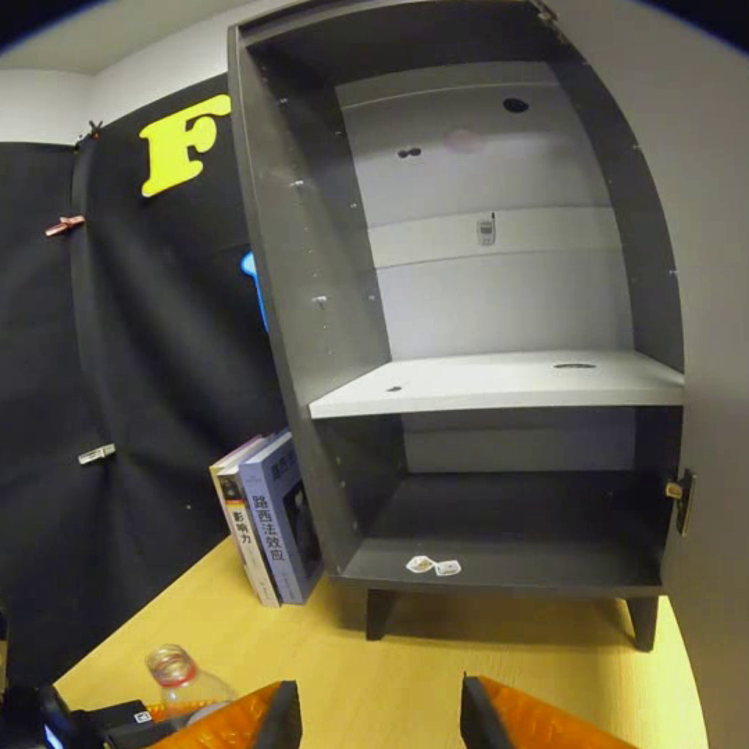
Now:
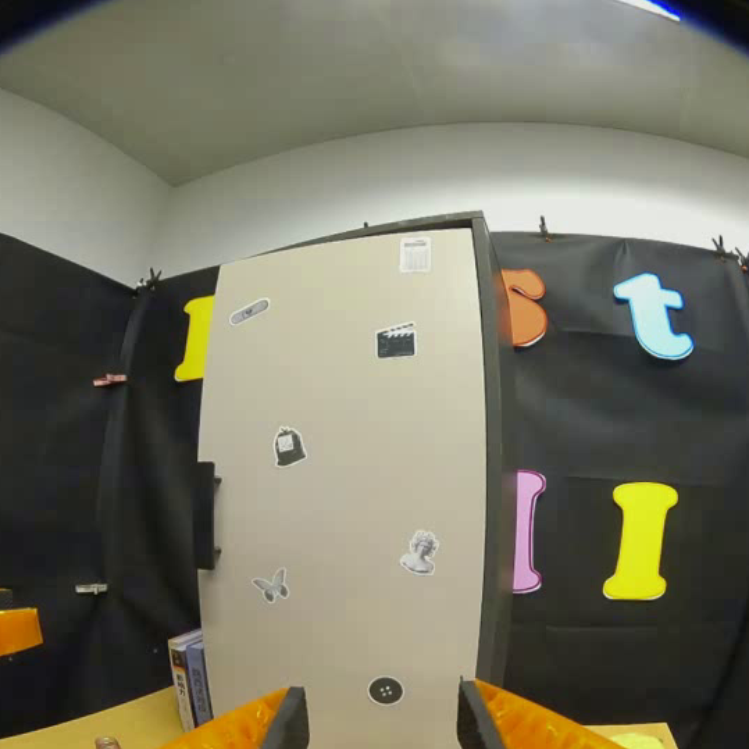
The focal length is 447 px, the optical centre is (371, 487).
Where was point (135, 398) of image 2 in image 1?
[99, 231]
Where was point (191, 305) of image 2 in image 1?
[147, 130]
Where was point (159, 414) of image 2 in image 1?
[131, 235]
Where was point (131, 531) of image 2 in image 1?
[128, 374]
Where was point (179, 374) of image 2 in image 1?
[148, 189]
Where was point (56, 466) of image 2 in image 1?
[22, 328]
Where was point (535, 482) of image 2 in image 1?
hidden
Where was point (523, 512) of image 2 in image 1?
hidden
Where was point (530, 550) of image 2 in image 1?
hidden
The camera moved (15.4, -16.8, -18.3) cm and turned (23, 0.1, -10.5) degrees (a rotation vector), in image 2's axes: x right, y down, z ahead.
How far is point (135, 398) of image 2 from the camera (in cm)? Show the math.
Match in image 1: (99, 231)
Lens distortion: too large to triangulate
Depth by eye ≈ 124.2 cm
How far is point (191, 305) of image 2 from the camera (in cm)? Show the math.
Match in image 1: (147, 130)
Lens distortion: too large to triangulate
Depth by eye ≈ 122.4 cm
